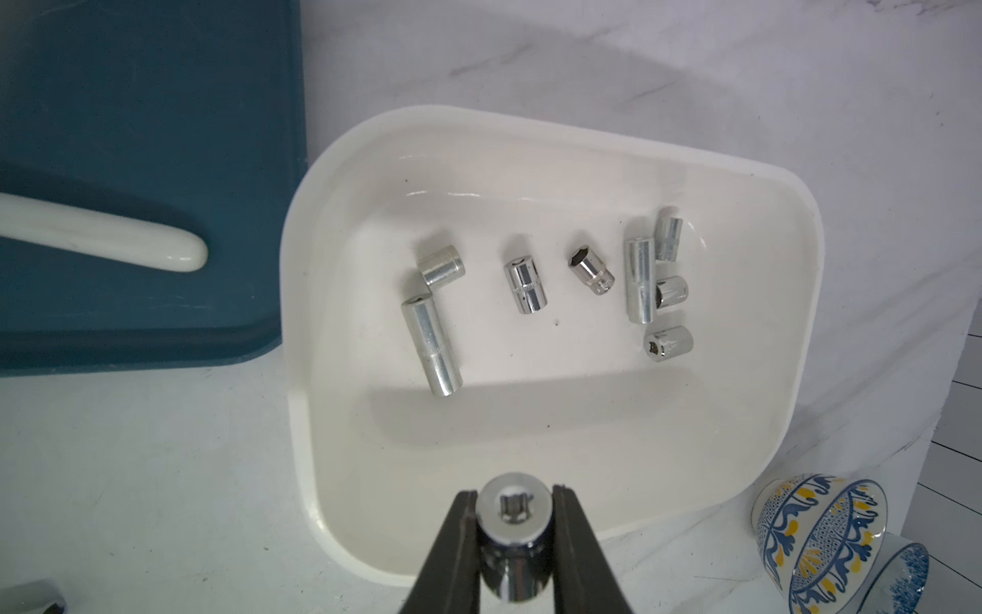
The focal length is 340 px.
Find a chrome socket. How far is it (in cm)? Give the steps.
Location: (588, 267)
Opposite edges: (575, 253), (608, 289)
Span in pixels = sqrt((608 - 575)^2 + (289 - 253)^2) = 49 px
Actual span ≈ 2.9 cm
Depth = focal length * actual span / span in pixels = 340 * 2.9 / 49 = 20.1 cm
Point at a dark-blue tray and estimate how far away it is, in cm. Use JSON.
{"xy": [151, 94], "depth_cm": 12.7}
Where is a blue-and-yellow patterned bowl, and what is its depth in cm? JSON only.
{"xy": [820, 517], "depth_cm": 25.3}
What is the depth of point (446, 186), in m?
0.163
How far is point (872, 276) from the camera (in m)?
0.301
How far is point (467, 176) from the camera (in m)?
0.160
